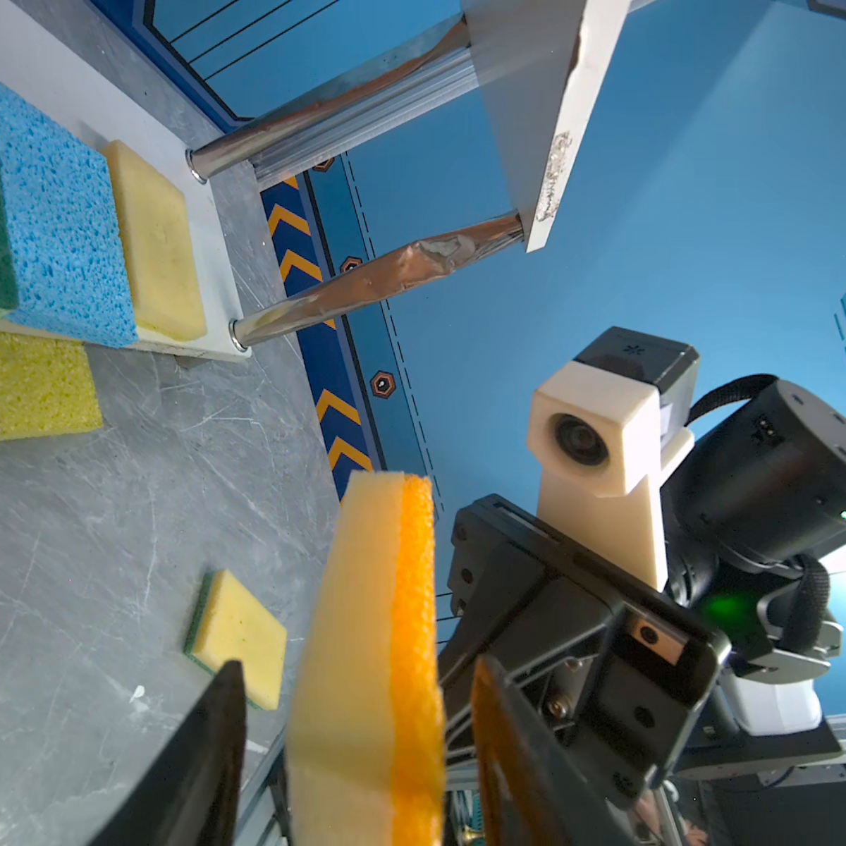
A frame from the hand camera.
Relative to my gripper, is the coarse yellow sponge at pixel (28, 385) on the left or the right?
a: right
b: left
b: left

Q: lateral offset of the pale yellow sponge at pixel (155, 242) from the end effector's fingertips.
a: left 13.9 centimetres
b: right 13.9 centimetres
a: left 13.9 centimetres

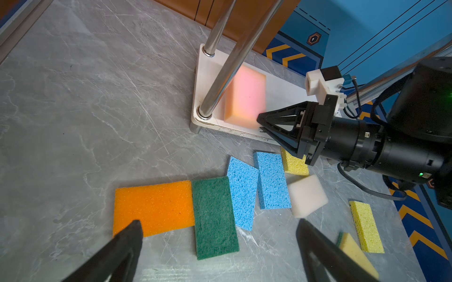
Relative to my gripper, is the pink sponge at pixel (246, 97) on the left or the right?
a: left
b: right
b: right

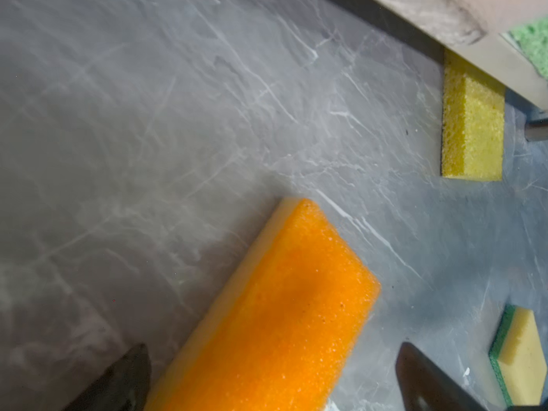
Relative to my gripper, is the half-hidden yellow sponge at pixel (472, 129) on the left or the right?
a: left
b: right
b: right

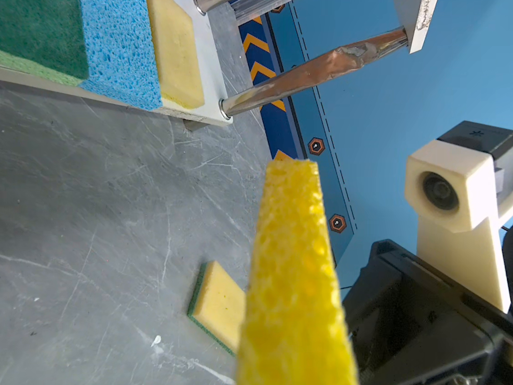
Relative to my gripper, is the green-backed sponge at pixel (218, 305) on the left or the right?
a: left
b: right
a: left

